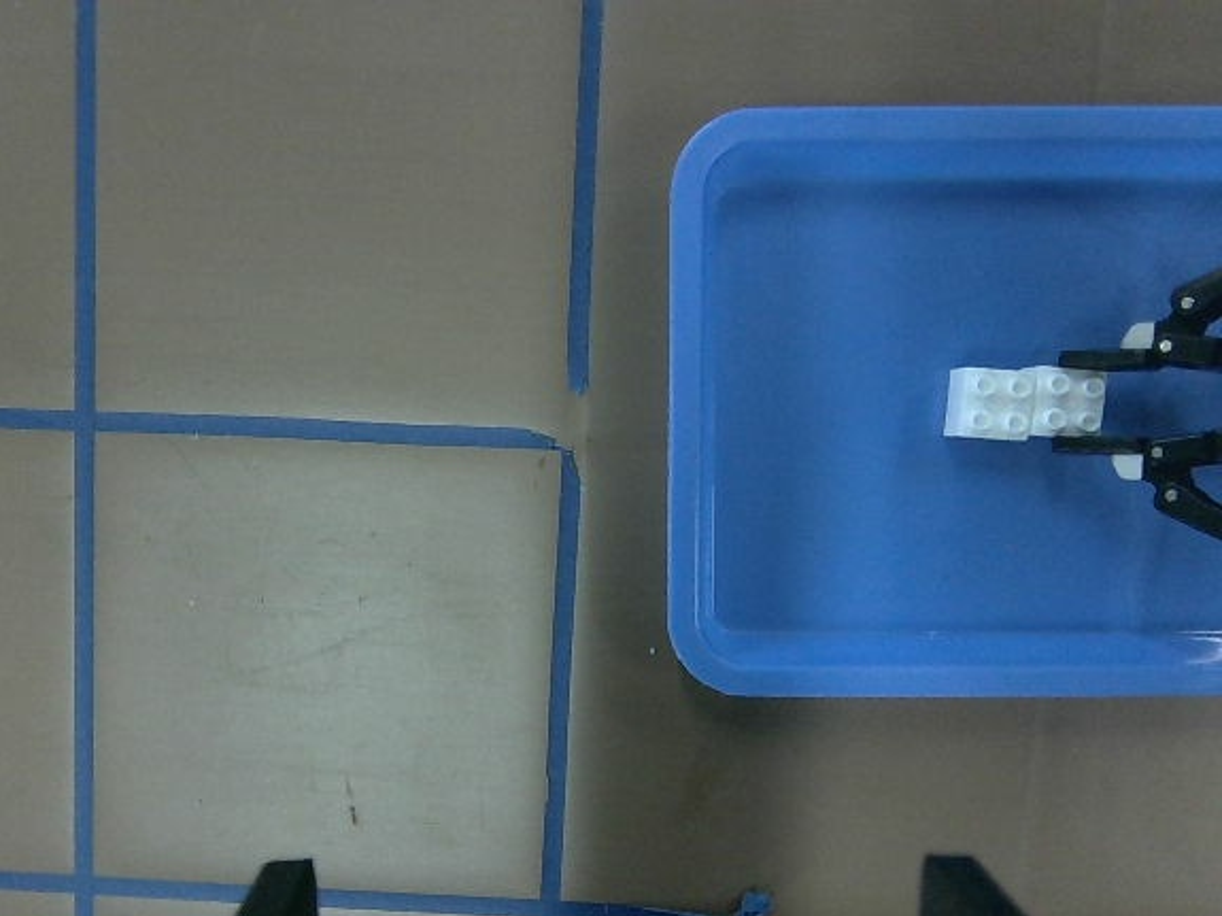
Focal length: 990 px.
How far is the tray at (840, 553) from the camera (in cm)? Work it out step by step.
Actual size ≈ 26.4 cm
Opposite edges: (944, 109), (944, 696)
Size in the image = 696 - 109 = 587 px
Distance from the camera = focal length * actual size / size in the image = 990 * 26.4 / 587 = 44.5 cm
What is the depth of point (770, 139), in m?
0.434
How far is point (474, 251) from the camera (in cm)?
47.3
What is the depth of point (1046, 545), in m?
0.480
